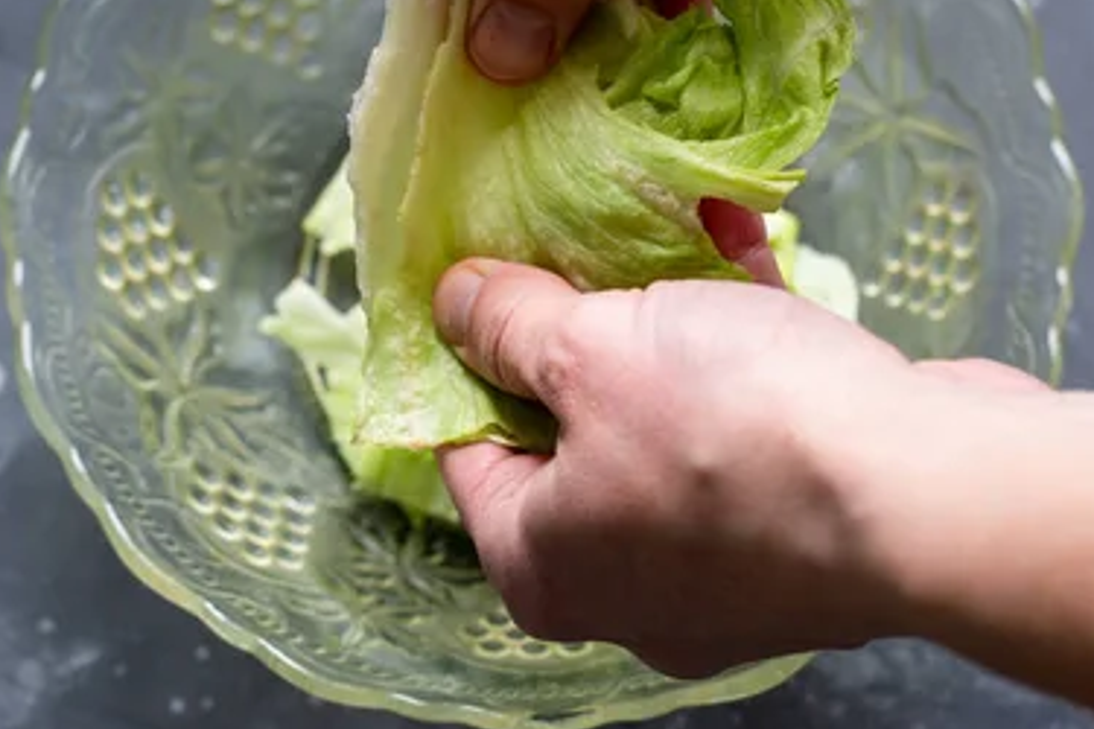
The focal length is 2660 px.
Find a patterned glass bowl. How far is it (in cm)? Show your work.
Location: (264, 129)
Edges: (18, 357), (1051, 103)
Size in the image = √((1051 - 18)² + (357 - 103)²) = 1064 px
Actual size ≈ 22.1 cm
Depth = focal length · actual size / size in the image = 2660 · 22.1 / 1064 = 55.3 cm
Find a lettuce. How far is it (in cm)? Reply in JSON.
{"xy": [558, 153], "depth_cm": 49.3}
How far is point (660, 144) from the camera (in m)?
0.48
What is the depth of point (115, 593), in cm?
55.1
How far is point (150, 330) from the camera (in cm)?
54.4
